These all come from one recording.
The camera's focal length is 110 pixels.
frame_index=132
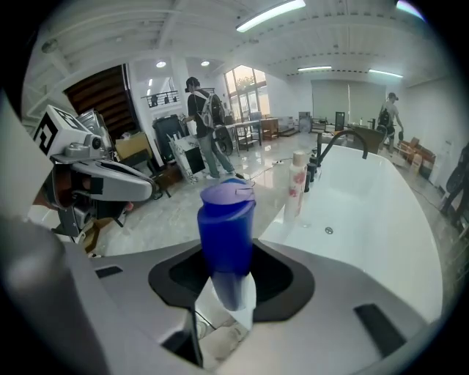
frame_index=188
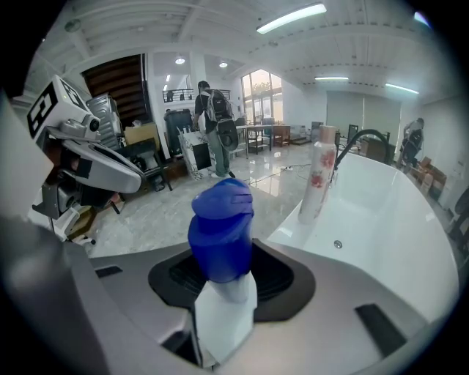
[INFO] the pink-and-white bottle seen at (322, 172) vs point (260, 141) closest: pink-and-white bottle seen at (322, 172)
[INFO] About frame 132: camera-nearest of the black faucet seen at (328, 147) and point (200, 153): black faucet seen at (328, 147)
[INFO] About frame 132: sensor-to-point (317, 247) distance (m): 0.24
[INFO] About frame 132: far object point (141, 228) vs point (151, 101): point (151, 101)
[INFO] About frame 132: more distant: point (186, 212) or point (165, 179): point (165, 179)
